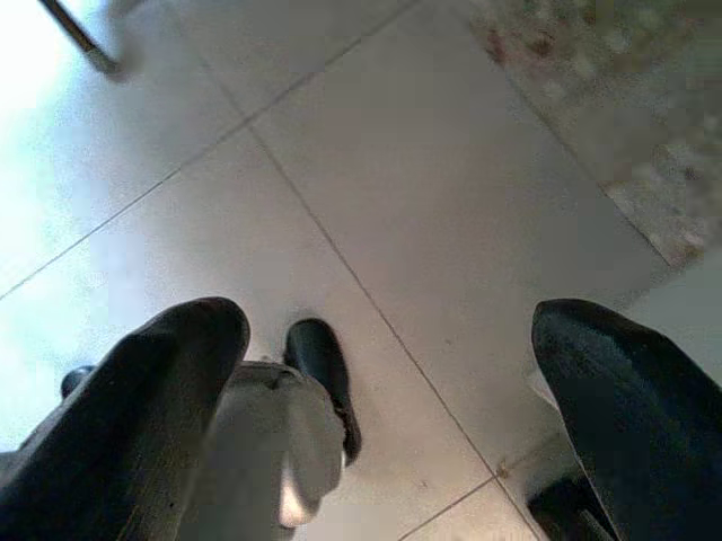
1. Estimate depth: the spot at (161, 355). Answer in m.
Somewhere near 0.068 m.
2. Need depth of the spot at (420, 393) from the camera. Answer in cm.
The depth is 62.3 cm.
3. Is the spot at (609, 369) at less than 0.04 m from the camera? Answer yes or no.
no
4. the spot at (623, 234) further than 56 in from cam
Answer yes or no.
no
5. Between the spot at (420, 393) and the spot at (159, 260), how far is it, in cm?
Roughly 40.3 cm in a straight line.
